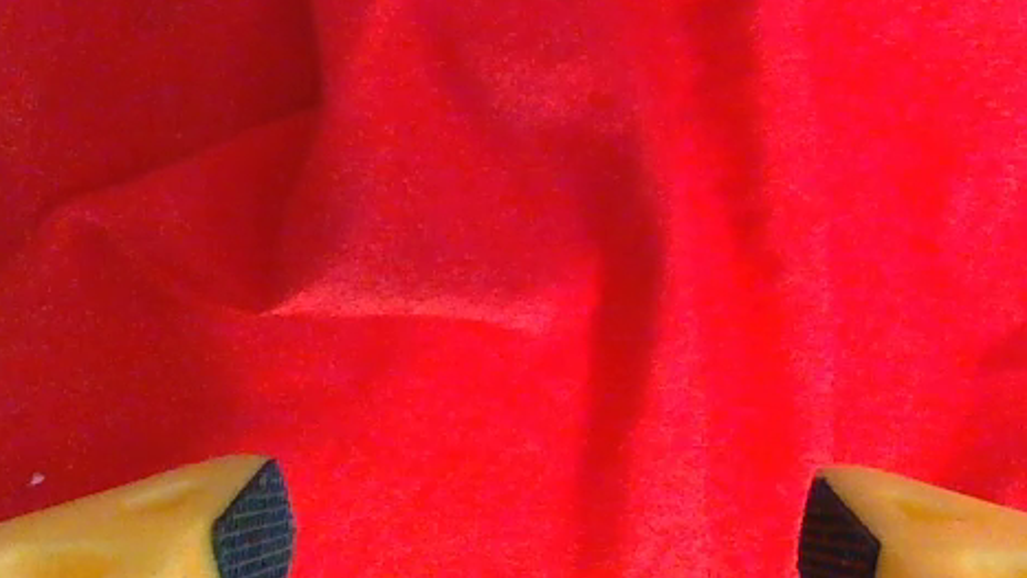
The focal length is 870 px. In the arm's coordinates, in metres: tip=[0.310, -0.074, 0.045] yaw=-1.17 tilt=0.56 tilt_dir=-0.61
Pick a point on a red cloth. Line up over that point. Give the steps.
Red cloth: pixel (548, 99)
Spot straight below the gripper: (446, 408)
Gap right in the image ≈ 0.014 m
Gap up in the image ≈ 0.042 m
Image right, in the arm's axes = (cos(yaw), sin(yaw)) = (cos(-1.17), sin(-1.17)) = (0.390, -0.921)
Image up, in the arm's axes = (-sin(yaw), cos(yaw)) = (0.921, 0.390)
Move = gap right * image right + gap up * image up = 0.014 * (0.390, -0.921) + 0.042 * (0.921, 0.390) = (0.044, 0.003) m
Target = tip + move = (0.310, -0.074) + (0.044, 0.003) = (0.354, -0.071) m
Length of the move = sqrt(0.044^2 + 0.003^2) = 0.044 m
Lined up already (within 0.02 m)? 0.044 >= 0.02, so no
